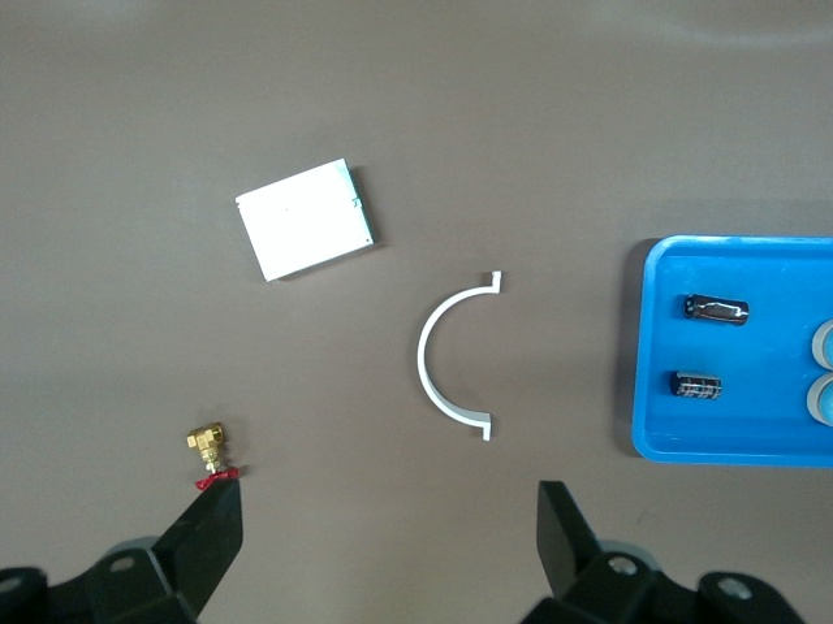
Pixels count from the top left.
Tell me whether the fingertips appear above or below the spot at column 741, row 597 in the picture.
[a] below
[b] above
b

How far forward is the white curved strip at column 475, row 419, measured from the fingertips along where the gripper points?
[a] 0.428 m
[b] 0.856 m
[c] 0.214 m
a

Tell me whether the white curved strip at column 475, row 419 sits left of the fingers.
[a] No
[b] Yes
a

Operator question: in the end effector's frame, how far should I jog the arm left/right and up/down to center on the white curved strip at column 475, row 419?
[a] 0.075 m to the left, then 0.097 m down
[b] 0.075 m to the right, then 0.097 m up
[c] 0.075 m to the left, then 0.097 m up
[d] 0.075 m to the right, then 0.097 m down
d

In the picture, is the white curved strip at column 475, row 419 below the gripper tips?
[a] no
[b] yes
a

